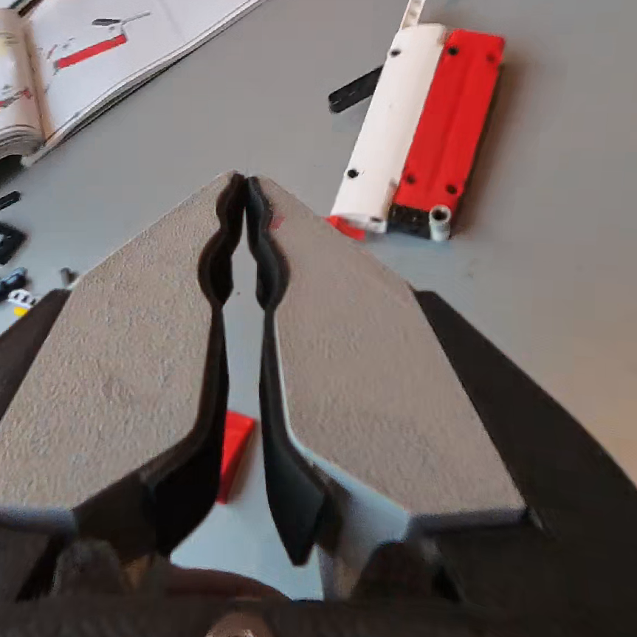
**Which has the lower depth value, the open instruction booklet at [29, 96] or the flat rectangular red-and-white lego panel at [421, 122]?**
Closer: the flat rectangular red-and-white lego panel

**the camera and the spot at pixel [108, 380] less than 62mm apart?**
no

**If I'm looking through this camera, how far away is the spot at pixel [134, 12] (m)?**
Estimated at 0.398m.

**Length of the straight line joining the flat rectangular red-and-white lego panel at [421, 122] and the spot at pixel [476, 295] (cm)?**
7.6cm or so.

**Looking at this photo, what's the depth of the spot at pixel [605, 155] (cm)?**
22.8cm.

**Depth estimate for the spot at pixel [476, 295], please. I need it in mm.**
Estimated at 223mm.

